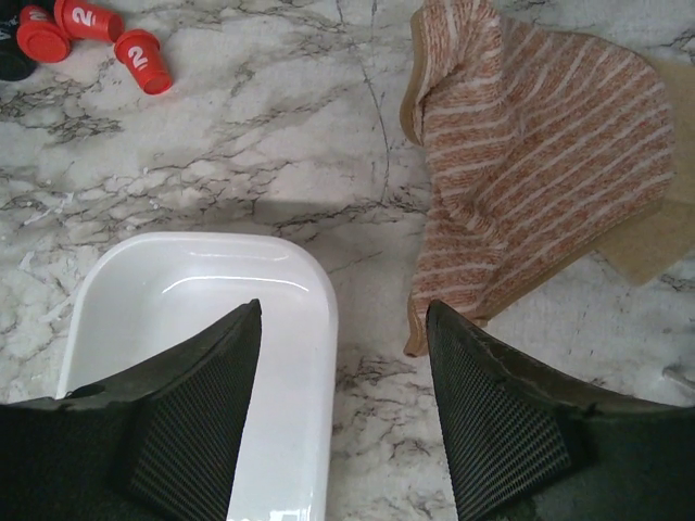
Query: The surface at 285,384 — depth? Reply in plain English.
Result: I'd say 29.9cm.
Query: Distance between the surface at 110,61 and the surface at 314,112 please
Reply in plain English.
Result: Around 19.5cm, point to point.
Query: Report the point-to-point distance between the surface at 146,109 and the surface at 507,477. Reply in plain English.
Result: Somewhere around 38.6cm.
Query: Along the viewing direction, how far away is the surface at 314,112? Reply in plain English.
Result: I'd say 34.1cm.
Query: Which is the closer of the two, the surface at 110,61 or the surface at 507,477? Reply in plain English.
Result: the surface at 507,477
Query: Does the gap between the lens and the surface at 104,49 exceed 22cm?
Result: yes
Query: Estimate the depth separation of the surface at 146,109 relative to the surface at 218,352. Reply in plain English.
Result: About 25.9cm further away.
